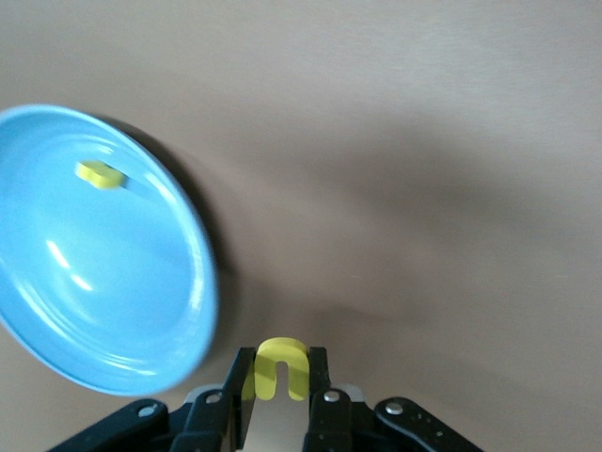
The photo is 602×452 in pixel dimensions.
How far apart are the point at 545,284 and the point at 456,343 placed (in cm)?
5.6

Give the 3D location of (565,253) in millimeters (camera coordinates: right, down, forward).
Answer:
(128, 12, 177)

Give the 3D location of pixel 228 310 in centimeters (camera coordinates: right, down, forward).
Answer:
(-5.1, 5.4, 24.6)

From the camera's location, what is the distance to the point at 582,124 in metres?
0.159

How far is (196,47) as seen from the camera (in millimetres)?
197

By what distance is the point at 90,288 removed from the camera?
26.8 cm

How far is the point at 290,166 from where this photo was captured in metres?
0.203

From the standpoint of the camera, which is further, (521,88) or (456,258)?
(456,258)

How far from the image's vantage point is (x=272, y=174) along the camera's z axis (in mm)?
207

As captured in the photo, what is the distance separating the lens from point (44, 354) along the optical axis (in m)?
0.277

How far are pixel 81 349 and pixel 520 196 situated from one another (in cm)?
31.5

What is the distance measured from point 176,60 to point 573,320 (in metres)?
0.253

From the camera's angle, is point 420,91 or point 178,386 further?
point 178,386

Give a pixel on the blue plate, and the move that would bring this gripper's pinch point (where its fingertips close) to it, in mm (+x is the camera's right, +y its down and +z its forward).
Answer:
(57, 311), offset (-180, 1, 115)

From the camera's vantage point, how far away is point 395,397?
11.2 centimetres

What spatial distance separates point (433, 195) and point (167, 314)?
0.189 metres

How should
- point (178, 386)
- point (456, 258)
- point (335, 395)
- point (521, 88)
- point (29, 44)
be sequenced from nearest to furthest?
1. point (335, 395)
2. point (521, 88)
3. point (456, 258)
4. point (29, 44)
5. point (178, 386)

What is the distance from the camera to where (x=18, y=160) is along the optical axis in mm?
239
